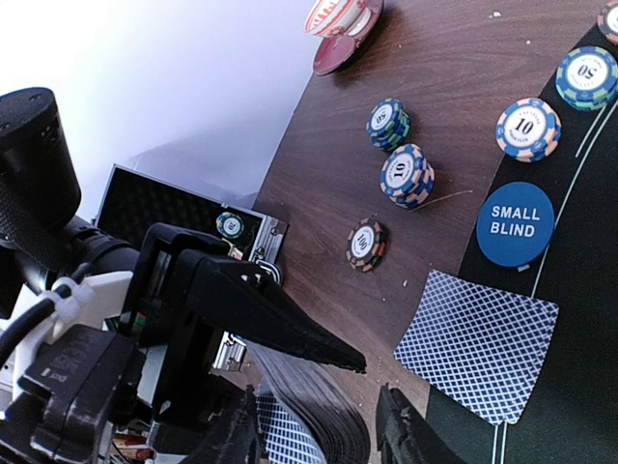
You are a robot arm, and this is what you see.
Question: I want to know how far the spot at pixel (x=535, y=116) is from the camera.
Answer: about 151 millimeters

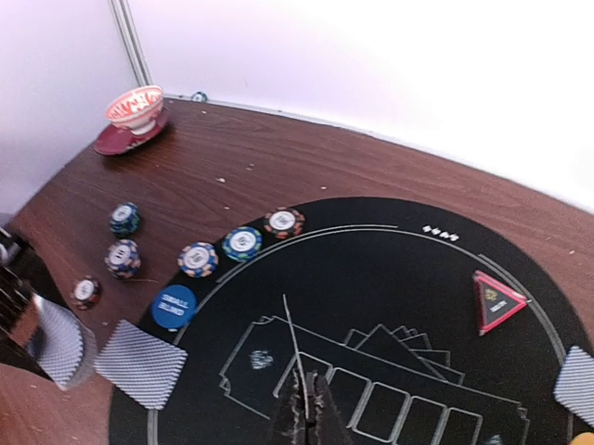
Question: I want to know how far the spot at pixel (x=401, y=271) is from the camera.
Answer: about 305 millimeters

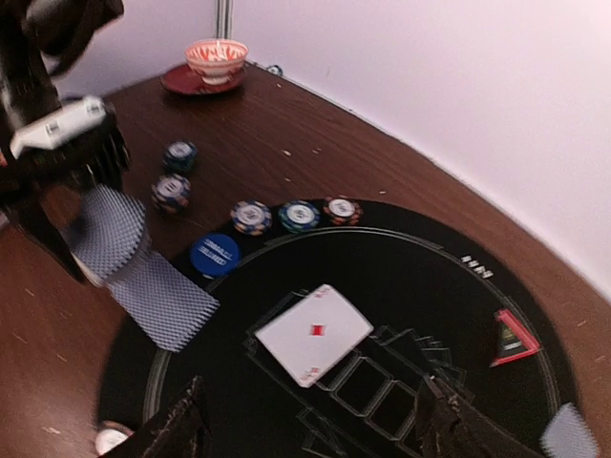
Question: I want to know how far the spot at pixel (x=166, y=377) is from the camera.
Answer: about 223 millimeters

